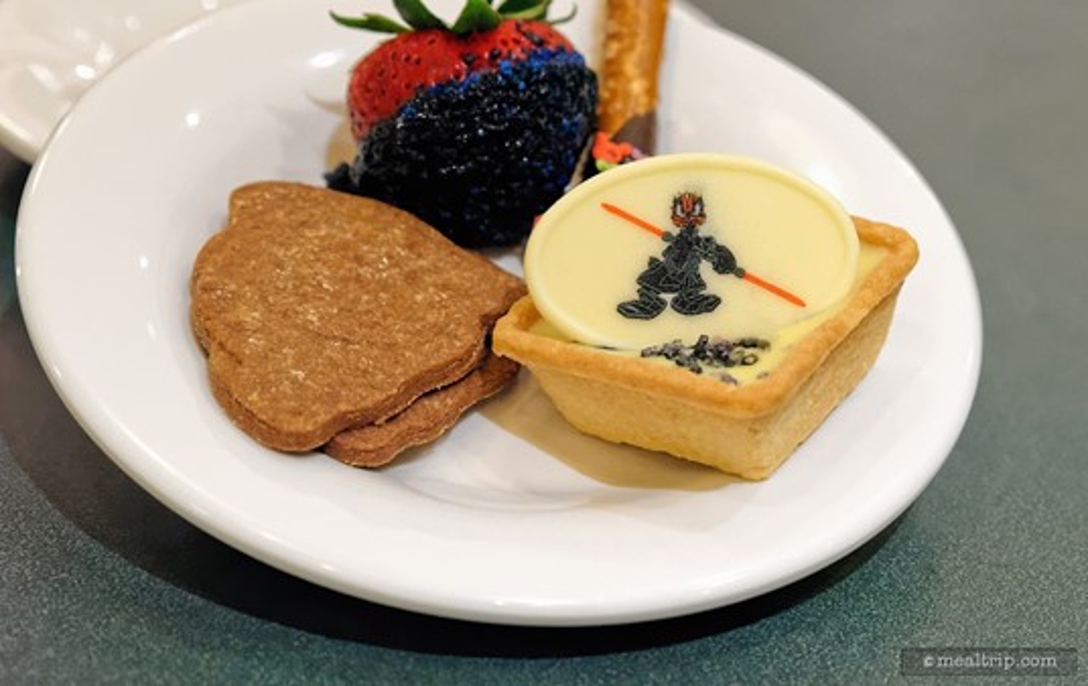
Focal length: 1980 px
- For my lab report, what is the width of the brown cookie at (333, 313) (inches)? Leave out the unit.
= 1.9
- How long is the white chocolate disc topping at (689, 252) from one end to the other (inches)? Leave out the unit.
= 1.9
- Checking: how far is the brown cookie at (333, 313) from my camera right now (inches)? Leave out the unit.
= 11.4
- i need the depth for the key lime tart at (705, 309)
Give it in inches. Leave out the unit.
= 11.1
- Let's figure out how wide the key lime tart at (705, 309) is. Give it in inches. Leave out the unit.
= 1.7
